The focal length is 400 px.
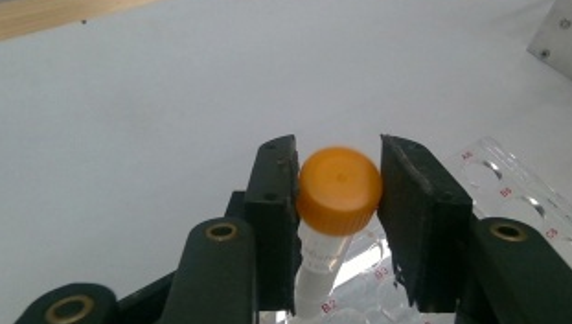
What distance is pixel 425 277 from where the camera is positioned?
0.260 ft

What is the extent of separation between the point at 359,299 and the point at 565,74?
0.914ft

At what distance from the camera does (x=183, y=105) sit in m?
0.301

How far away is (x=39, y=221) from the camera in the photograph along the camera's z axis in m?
0.239

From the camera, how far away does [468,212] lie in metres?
0.075

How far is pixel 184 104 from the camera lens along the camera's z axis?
0.990ft

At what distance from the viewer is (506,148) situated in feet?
0.934

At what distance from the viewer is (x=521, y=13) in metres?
0.395

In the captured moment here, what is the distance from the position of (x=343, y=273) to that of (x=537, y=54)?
0.919 feet

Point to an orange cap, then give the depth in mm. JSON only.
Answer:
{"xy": [339, 192], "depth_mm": 97}

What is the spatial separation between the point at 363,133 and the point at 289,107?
59 mm

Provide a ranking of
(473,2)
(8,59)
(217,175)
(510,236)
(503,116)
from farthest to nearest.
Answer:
(473,2) > (8,59) > (503,116) > (217,175) > (510,236)

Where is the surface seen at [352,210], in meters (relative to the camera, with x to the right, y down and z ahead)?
(0.016, 0.012, 0.095)

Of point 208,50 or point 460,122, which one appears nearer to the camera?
point 460,122

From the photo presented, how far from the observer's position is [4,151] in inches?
10.61

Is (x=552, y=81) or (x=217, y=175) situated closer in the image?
(x=217, y=175)

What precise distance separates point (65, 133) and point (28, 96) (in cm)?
5.3

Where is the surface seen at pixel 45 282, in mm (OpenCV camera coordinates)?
(-129, 65, 217)
